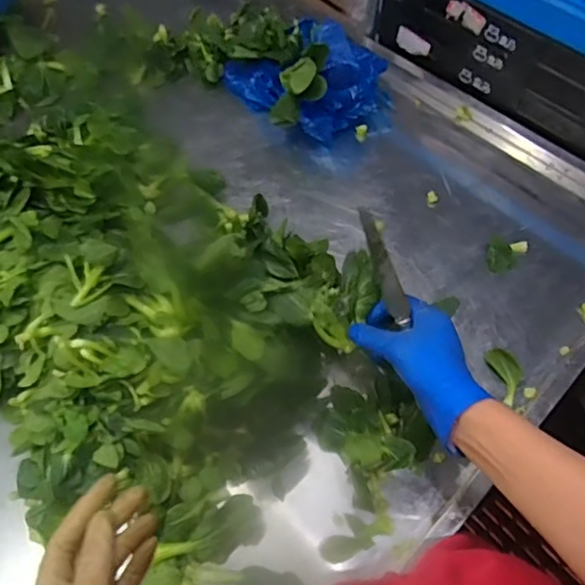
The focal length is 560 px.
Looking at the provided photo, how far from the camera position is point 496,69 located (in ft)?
2.411

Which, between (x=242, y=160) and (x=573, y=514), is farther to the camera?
(x=242, y=160)

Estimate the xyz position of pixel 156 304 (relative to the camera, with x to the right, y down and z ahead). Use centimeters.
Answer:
(-14.6, 1.3, 59.7)

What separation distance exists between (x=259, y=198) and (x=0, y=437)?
0.399 metres

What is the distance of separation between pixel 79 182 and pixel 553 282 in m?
0.572

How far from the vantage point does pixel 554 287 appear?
0.668 meters

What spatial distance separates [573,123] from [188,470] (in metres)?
0.625

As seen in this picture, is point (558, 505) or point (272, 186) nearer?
point (558, 505)

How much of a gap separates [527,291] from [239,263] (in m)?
0.355

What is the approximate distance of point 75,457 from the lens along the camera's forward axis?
20.60 inches

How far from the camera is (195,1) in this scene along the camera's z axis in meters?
0.911

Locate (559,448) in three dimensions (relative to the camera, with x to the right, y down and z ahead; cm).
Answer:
(19.4, 11.3, 40.5)

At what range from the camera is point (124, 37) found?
2.696 feet

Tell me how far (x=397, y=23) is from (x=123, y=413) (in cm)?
64.8

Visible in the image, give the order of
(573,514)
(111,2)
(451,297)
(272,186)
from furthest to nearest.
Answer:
(111,2) → (272,186) → (451,297) → (573,514)

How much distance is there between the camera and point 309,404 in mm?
589

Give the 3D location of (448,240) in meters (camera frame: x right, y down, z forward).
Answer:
(0.196, -0.066, 0.702)

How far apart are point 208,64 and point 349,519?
25.64 inches

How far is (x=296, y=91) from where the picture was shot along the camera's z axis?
2.348ft

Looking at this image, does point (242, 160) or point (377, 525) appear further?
point (242, 160)

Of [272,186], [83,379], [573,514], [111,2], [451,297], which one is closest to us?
[573,514]

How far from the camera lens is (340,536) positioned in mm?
541

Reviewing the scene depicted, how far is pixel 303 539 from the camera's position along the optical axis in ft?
1.803
